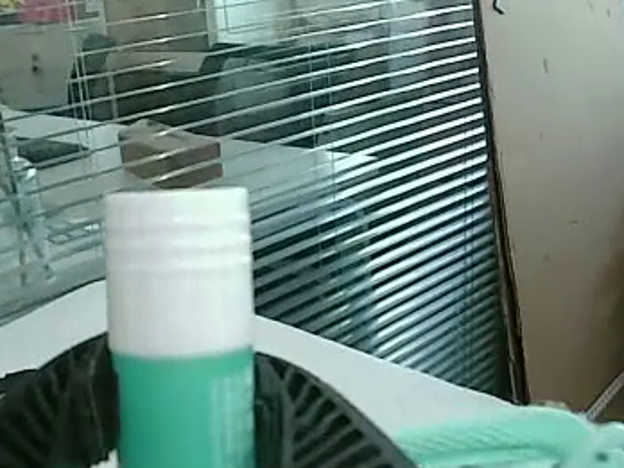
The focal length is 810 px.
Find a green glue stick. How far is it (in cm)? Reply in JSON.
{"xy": [178, 244], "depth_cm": 12.2}
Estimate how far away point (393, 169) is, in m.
1.012
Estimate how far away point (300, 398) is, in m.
0.117
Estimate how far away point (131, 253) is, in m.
0.124
